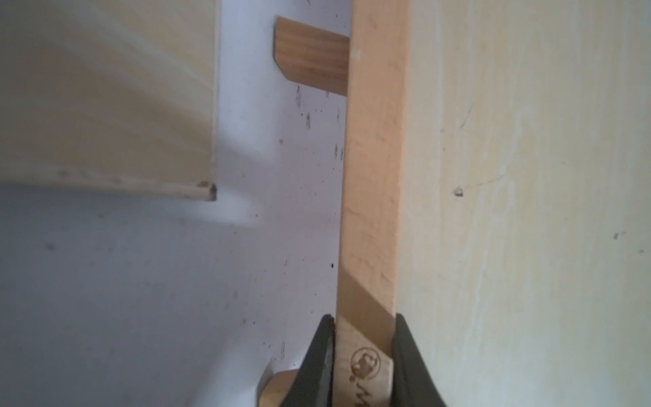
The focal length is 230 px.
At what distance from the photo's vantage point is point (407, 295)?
10.7cm

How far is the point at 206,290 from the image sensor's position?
0.295 ft

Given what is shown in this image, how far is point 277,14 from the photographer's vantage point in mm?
130

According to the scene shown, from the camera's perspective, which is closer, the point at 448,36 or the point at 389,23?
the point at 389,23

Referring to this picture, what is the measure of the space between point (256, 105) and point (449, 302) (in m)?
0.129

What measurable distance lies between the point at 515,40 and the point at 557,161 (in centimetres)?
5.3

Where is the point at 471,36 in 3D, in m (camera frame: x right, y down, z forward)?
(0.059, -0.069, 0.098)

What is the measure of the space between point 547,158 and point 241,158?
0.138m

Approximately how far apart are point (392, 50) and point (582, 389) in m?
0.169

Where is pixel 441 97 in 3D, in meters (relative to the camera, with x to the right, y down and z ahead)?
(0.047, -0.045, 0.099)

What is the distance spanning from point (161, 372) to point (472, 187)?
0.135 meters

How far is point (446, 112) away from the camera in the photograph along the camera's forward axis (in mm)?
100

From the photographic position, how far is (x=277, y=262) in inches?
5.58

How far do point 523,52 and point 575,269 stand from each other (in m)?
0.095

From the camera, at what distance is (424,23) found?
0.097 m

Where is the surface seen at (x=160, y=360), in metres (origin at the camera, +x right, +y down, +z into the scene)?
(-0.056, 0.046, 0.073)

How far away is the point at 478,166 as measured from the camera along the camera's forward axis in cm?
10.2

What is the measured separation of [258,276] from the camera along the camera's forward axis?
124mm

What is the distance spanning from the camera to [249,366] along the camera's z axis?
118 millimetres

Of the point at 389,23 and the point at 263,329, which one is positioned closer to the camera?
the point at 389,23
